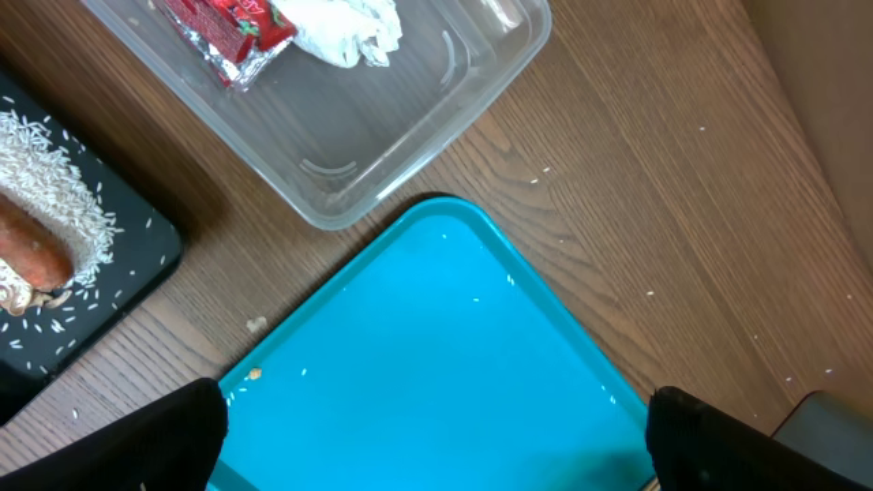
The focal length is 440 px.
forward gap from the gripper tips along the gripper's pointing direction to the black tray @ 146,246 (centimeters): 19.7
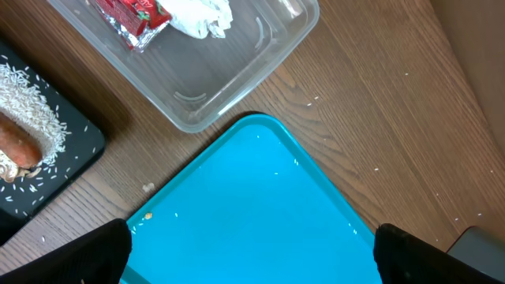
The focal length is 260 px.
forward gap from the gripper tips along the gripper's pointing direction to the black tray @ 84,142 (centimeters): 19.7
